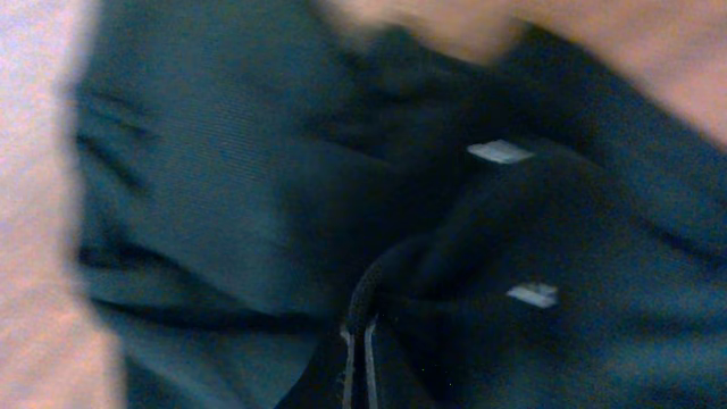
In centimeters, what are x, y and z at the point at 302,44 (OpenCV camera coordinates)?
(-2.2, -6.0, 14.0)

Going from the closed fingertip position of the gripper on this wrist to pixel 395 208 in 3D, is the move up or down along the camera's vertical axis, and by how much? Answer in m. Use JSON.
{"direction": "up", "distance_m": 0.033}

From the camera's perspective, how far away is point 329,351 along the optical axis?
0.070 meters

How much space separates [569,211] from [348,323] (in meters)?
0.080

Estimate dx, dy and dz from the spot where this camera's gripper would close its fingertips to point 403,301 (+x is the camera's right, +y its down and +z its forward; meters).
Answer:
(0.014, -0.003, 0.026)

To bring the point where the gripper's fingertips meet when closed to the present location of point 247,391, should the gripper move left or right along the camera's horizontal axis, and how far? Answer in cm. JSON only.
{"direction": "left", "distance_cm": 4.1}

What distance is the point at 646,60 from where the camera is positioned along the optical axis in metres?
0.113

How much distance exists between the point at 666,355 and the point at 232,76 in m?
0.174

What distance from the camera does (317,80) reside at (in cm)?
13.7

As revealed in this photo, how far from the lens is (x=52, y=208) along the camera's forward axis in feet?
0.528

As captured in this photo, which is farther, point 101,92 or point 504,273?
point 101,92

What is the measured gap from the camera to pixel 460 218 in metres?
0.120

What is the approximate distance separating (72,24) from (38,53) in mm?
22

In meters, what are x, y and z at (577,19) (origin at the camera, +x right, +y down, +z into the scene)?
(0.071, -0.059, 0.118)

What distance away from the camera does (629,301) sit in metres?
0.109

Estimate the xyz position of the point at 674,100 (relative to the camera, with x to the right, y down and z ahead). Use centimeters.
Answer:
(9.6, -3.1, 11.1)

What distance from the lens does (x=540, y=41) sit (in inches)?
4.77

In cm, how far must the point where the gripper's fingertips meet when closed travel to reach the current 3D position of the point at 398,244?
3.9

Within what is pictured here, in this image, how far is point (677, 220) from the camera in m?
0.109

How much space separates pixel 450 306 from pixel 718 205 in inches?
3.29

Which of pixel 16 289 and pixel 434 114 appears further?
pixel 16 289

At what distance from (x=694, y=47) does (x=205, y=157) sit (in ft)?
0.554

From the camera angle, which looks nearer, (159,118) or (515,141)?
(515,141)

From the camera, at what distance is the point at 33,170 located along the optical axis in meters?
0.165
